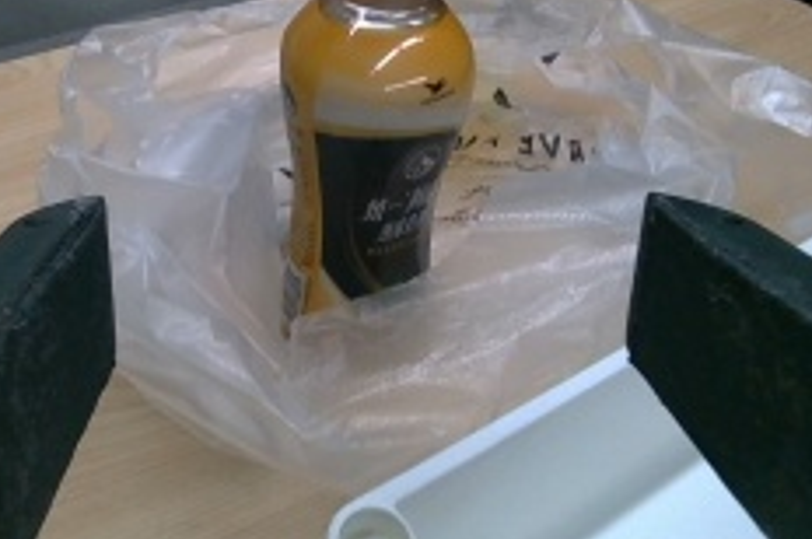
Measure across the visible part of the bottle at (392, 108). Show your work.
Physical span ≈ 5.3 cm
Edges: (285, 110), (467, 108)
Span in pixels = sqrt((467 - 285)^2 + (110 - 108)^2) = 182 px
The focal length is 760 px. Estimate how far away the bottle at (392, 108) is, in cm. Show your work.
Distance from the camera = focal length * physical span / span in pixels = 760 * 5.3 / 182 = 22.1 cm
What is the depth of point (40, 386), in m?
0.077
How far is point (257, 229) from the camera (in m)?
0.254
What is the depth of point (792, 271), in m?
0.079
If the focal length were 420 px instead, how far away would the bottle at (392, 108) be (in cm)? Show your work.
Distance from the camera = focal length * physical span / span in pixels = 420 * 5.3 / 182 = 12.2 cm
